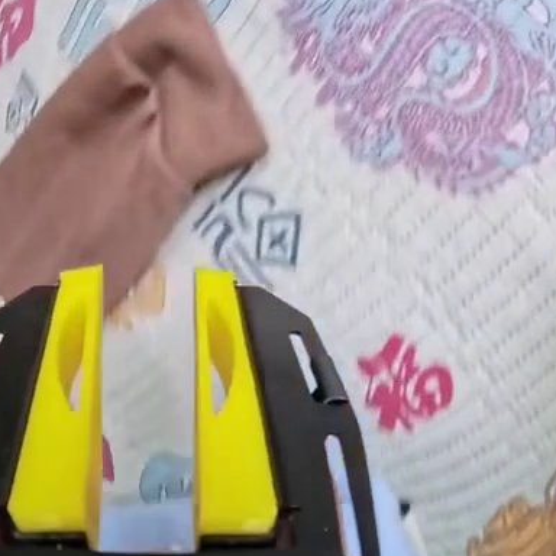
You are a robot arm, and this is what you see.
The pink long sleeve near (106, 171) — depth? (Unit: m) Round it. It's about 0.23 meters away.
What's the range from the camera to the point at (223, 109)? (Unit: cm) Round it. Its depth is about 20 centimeters.
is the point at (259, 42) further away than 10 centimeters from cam Yes
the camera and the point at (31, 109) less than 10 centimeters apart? No
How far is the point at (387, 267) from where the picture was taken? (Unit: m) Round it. Roughly 0.18 meters from the viewpoint.
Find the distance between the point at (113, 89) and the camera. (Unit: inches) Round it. It's 8 inches away.
